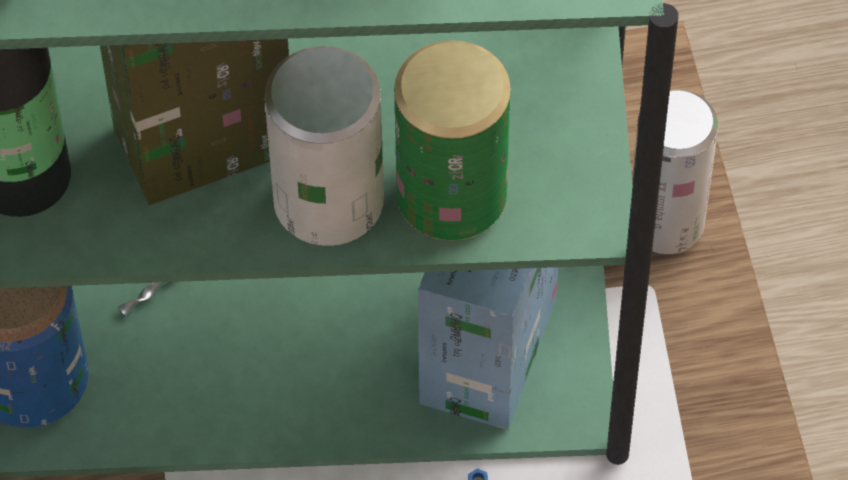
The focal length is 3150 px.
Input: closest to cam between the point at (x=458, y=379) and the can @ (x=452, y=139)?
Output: can @ (x=452, y=139)
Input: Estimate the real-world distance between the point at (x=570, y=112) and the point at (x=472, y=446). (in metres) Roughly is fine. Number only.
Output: 0.3
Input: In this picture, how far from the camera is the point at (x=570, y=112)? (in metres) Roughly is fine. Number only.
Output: 1.9
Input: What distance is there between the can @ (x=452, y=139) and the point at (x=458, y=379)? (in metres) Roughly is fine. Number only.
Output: 0.3
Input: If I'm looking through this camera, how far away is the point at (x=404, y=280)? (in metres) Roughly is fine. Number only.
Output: 2.2
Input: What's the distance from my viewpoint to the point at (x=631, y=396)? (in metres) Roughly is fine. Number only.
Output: 2.0
